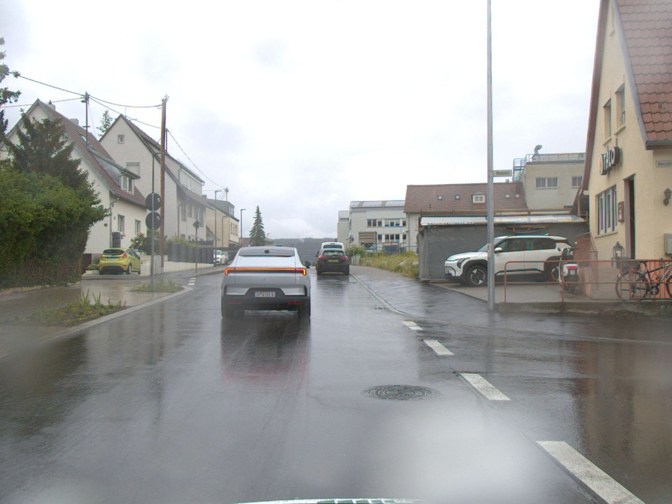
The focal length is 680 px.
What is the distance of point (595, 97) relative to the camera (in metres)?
22.3

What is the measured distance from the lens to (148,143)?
61853 mm

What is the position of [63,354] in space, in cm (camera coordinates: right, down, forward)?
(-892, 318, 2219)

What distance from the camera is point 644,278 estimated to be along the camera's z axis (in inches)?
581

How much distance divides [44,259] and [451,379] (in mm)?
17769

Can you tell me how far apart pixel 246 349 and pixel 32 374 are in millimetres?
8260

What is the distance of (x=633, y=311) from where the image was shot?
1475 cm

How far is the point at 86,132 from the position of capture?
45242 millimetres

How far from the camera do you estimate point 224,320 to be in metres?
14.1

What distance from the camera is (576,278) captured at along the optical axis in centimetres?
1735

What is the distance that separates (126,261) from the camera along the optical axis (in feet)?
123

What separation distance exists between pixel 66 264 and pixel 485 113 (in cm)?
1586

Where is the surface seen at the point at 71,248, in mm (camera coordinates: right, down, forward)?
(-9385, -139, 24065)

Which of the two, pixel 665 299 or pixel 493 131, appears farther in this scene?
pixel 493 131

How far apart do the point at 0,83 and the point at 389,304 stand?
1747 cm

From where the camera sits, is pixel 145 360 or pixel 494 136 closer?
pixel 145 360

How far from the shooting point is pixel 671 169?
15.8 m

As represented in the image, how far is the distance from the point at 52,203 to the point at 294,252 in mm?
9680

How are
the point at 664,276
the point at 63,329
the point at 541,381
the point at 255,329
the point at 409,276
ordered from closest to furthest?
1. the point at 541,381
2. the point at 63,329
3. the point at 255,329
4. the point at 664,276
5. the point at 409,276

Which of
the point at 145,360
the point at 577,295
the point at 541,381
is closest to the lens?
the point at 541,381

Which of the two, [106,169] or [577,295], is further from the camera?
[106,169]

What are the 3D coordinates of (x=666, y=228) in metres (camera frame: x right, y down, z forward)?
(7.72, -0.53, 15.85)

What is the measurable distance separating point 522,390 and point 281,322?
750 centimetres
